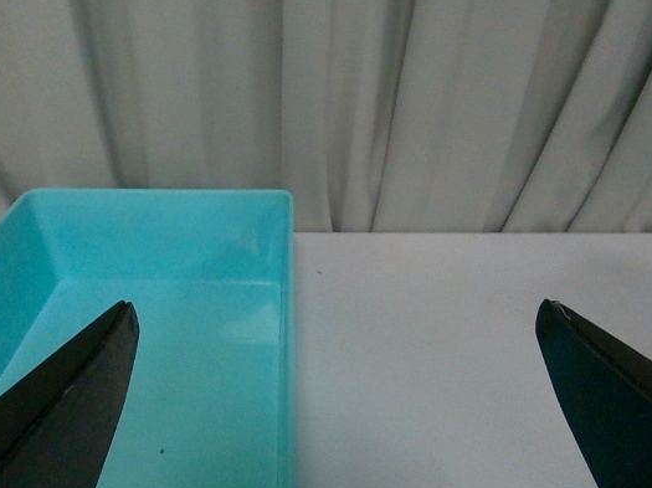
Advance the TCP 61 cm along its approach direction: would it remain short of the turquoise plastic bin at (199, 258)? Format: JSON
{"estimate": false}
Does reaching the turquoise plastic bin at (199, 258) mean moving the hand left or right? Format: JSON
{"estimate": "left"}
